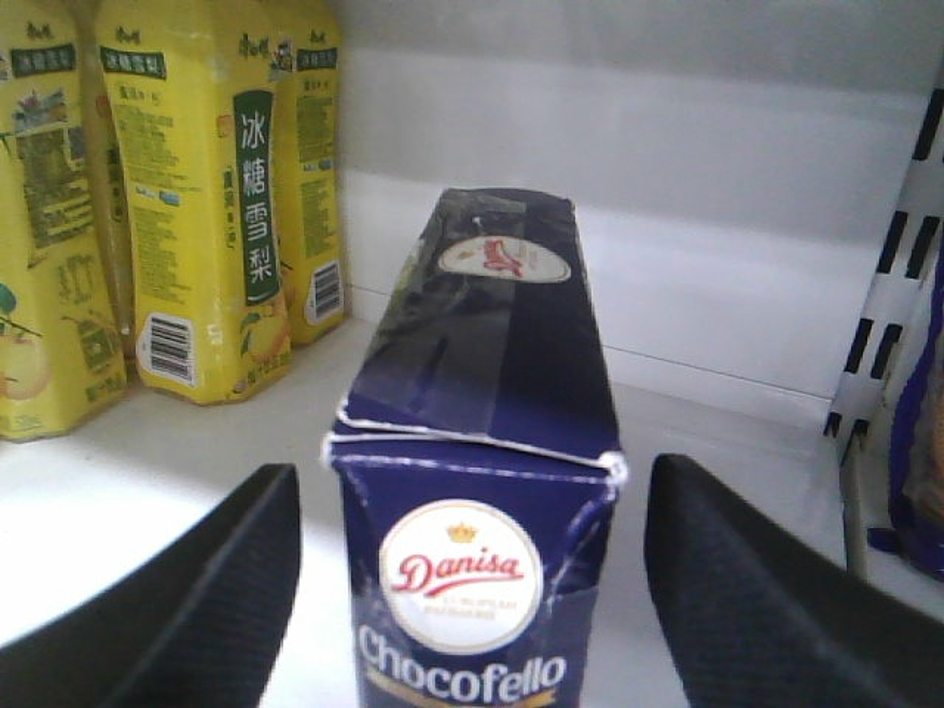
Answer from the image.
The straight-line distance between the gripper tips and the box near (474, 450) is 2.4 centimeters.
